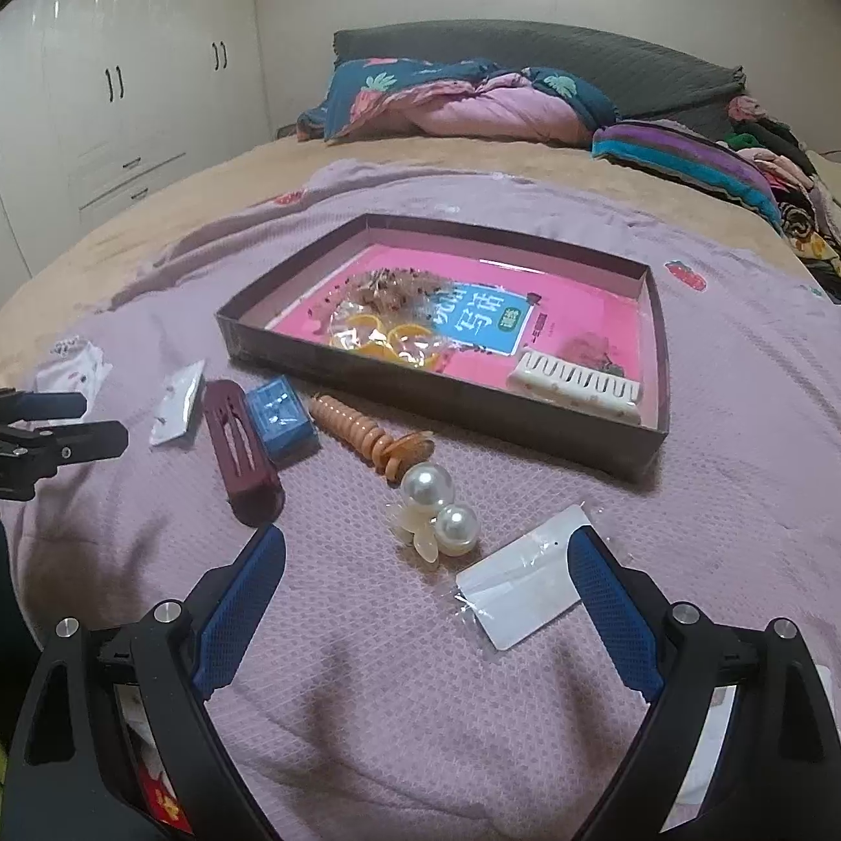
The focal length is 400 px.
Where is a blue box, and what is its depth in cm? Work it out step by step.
Pixel: (280, 421)
Opposite edges: (257, 433), (306, 409)
Size in the image = sqrt((306 - 257)^2 + (433 - 409)^2) = 55 px
Real size: about 3.1 cm
Distance from the camera = focal length * real size / size in the image = 400 * 3.1 / 55 = 22.5 cm
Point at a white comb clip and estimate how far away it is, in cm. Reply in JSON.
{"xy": [578, 384], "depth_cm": 19.8}
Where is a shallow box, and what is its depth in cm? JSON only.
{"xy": [442, 401], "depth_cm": 21.8}
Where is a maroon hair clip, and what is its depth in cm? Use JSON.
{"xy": [243, 447], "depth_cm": 21.7}
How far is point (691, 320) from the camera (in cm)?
30.5
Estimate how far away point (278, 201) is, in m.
0.490
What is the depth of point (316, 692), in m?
0.135
